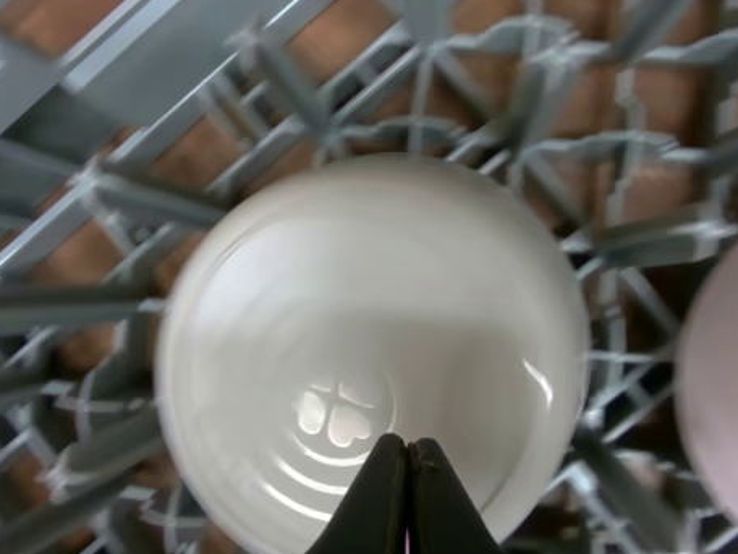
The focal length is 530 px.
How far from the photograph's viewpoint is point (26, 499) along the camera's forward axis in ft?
0.737

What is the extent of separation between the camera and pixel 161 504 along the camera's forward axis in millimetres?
212

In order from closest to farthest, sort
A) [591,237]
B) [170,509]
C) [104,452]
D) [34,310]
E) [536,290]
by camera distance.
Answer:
[536,290], [104,452], [34,310], [591,237], [170,509]

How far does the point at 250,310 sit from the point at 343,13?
147mm

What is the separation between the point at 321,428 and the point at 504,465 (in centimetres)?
3.9

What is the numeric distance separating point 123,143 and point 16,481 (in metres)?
0.145

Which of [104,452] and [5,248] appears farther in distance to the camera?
[5,248]

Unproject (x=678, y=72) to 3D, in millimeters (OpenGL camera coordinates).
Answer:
(117, 77, -188)

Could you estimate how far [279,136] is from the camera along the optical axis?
0.205 meters

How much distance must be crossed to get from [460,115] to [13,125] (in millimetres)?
151

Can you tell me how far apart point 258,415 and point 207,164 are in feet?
0.431

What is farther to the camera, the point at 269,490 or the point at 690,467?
the point at 690,467

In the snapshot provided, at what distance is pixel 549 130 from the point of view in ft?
0.613

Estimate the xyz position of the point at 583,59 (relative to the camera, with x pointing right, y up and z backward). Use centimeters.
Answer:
(8.2, 8.3, -19.3)

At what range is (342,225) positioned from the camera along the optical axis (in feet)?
0.363

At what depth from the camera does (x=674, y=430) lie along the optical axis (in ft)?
0.612

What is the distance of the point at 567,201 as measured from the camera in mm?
190

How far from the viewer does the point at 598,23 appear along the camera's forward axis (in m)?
0.194

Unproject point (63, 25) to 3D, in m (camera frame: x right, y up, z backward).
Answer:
(-0.131, 0.109, -0.235)

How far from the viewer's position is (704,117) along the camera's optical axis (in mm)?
186

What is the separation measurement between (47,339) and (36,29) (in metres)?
0.134

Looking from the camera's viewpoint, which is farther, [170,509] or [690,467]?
[170,509]

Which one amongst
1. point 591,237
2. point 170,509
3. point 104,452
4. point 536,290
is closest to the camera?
point 536,290
